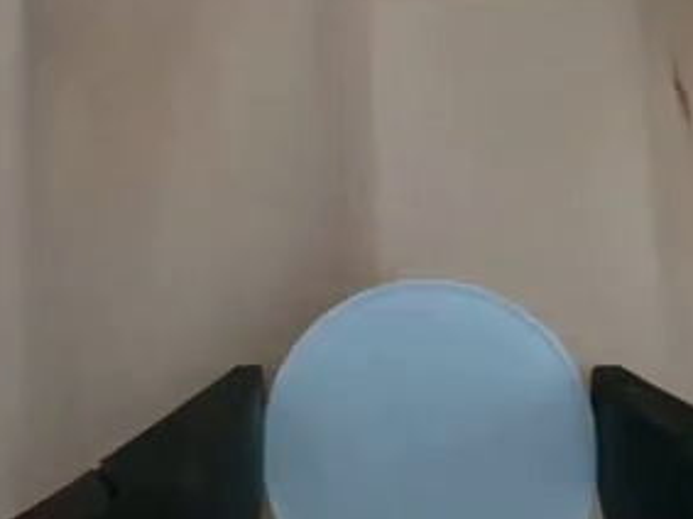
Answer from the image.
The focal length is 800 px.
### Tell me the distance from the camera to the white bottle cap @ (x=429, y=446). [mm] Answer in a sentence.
I'd say 100 mm.

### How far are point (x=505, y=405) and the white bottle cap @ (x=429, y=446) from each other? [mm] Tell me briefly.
About 11 mm, straight-line.

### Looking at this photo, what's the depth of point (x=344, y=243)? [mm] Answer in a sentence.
I'd say 112 mm.

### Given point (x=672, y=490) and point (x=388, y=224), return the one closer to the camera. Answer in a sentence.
Point (x=672, y=490) sits closer.

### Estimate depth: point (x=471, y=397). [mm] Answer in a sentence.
It's roughly 101 mm from the lens.

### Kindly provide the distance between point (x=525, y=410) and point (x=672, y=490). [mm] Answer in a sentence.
My estimate is 23 mm.

